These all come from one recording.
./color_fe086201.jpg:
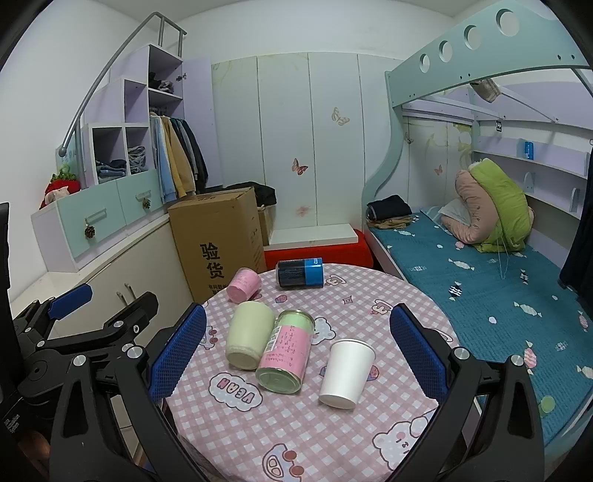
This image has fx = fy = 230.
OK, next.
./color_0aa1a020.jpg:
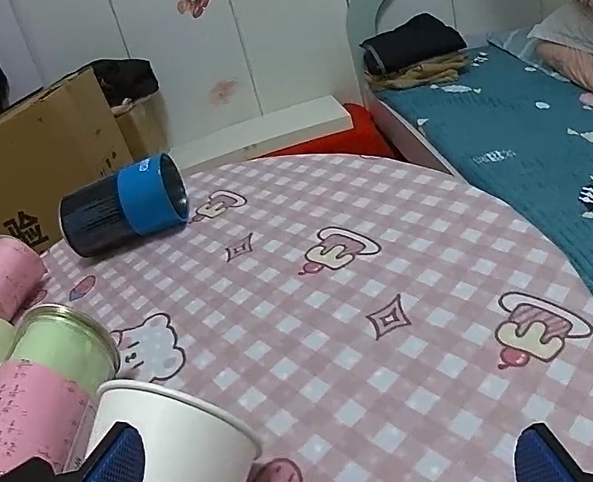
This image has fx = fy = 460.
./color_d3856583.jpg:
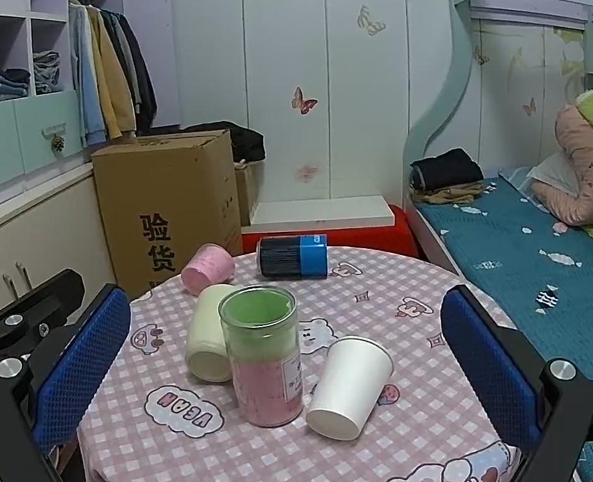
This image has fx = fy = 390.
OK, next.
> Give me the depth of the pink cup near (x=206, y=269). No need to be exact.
582mm
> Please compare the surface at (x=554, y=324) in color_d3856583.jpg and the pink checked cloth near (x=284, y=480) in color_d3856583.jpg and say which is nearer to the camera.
the pink checked cloth near (x=284, y=480) in color_d3856583.jpg
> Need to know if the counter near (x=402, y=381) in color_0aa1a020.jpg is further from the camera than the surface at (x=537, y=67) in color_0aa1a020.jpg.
no
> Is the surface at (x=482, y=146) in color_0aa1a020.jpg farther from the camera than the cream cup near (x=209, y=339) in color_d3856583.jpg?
yes
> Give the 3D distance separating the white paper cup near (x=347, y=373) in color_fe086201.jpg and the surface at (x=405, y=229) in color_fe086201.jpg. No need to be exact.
1490mm
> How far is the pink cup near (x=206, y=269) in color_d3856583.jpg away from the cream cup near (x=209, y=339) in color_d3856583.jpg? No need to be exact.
197mm
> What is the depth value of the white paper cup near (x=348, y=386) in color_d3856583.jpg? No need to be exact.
340mm
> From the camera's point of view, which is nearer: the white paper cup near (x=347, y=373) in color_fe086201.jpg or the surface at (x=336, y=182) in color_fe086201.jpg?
the white paper cup near (x=347, y=373) in color_fe086201.jpg
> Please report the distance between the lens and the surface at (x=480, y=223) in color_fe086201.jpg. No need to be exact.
1088mm
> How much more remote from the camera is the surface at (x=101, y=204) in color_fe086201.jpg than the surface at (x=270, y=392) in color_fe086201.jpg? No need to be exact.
432mm
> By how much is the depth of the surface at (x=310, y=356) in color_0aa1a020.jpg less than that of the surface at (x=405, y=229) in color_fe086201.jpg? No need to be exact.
1292mm
